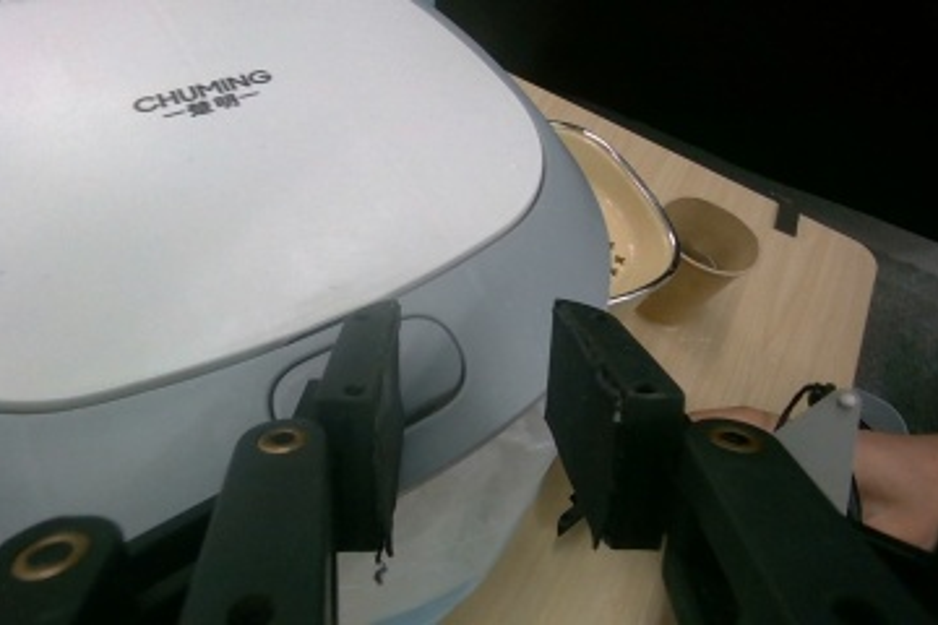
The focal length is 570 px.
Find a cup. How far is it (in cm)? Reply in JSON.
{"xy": [720, 243], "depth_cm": 41.4}
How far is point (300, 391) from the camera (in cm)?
11.5
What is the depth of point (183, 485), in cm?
10.4
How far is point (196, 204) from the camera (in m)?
0.135
